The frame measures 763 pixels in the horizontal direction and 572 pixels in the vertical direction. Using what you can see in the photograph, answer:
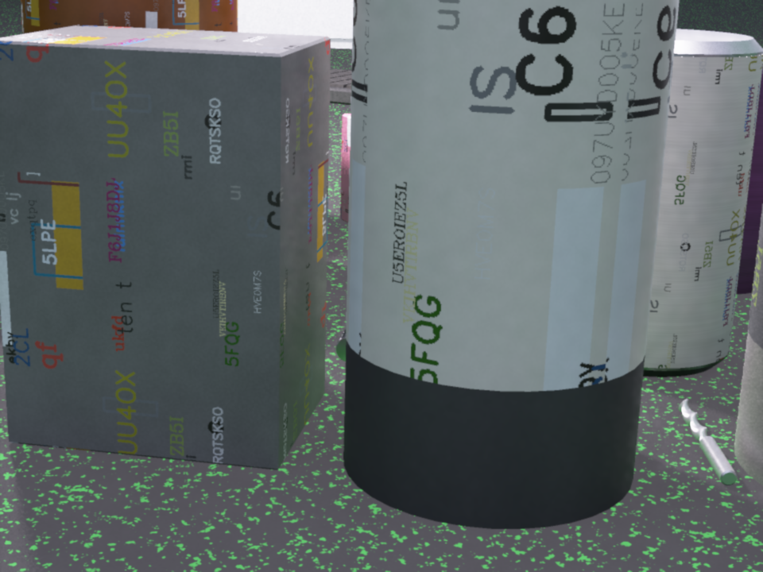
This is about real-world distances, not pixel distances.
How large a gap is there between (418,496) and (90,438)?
0.10 meters

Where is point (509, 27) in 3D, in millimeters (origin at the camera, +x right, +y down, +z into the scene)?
(31, -62, 292)

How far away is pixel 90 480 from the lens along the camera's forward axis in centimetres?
35.1

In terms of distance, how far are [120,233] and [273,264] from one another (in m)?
0.04

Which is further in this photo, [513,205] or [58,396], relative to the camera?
[58,396]

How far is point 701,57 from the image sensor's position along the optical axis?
1.350ft

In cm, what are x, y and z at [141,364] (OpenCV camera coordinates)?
(-7.1, 2.3, 35.9)

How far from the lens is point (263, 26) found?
1.64 meters

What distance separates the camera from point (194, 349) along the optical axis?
35.4 cm

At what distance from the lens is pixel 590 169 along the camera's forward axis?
1.002 feet

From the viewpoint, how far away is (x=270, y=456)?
360 mm

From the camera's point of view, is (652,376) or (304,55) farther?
(652,376)

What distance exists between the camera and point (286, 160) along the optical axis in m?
0.34

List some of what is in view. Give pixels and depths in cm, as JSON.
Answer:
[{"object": "box", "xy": [164, 240], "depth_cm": 34.7}]

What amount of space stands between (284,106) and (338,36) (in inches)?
53.10

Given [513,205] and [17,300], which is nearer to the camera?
[513,205]

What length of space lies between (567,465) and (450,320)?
5.3 centimetres

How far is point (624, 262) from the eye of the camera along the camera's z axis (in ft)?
1.05
